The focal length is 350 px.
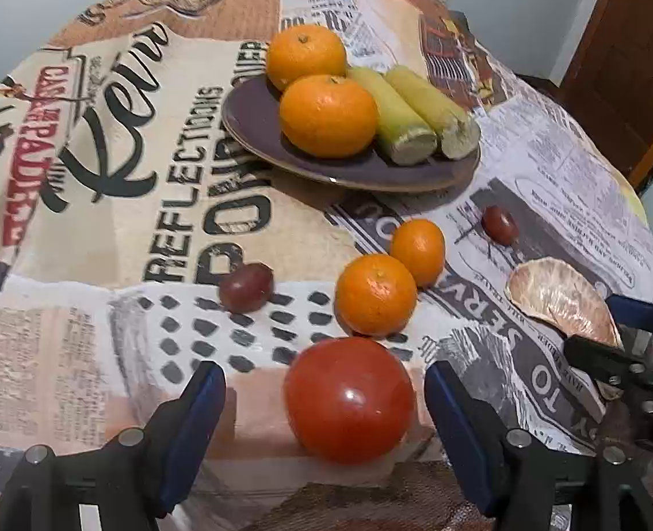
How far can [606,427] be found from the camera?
5.45 inches

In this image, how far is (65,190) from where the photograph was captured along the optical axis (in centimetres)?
18.6

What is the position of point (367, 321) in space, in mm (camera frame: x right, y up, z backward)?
(17, -24, -150)

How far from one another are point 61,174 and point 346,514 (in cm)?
25.6

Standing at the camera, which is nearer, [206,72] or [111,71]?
[111,71]

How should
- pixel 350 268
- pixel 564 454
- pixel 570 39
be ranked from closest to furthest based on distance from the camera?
pixel 564 454 → pixel 350 268 → pixel 570 39

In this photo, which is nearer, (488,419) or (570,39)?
(488,419)

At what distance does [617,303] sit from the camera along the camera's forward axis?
0.173 metres

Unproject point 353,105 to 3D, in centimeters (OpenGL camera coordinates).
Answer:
(1.6, 9.7, -19.8)

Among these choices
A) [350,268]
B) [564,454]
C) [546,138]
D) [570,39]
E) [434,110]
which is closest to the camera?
[564,454]

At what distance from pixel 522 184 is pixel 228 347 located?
0.251 metres

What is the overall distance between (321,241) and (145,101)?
0.216 metres

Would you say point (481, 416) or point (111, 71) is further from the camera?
point (111, 71)

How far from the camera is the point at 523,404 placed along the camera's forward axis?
14.5cm

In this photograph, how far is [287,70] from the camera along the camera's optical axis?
239 mm

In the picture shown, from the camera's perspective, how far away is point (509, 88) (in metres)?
0.348

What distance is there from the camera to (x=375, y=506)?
0.365 feet

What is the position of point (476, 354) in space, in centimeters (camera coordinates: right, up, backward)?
(7.3, -4.3, -15.8)

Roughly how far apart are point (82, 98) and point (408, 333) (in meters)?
0.353

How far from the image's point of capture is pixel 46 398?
11.9 cm

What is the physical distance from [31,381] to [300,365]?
0.136 m

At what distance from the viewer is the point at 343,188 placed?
220mm

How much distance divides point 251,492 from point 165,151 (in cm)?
21.8
